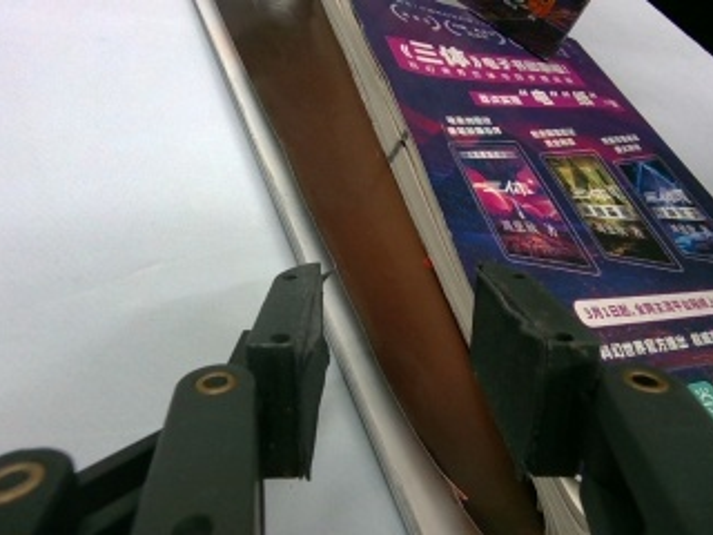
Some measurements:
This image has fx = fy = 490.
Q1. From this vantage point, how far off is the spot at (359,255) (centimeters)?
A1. 15.3 cm

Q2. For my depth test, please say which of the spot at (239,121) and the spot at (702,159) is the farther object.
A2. the spot at (702,159)

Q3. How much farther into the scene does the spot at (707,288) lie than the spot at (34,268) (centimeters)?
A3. 7.1 cm

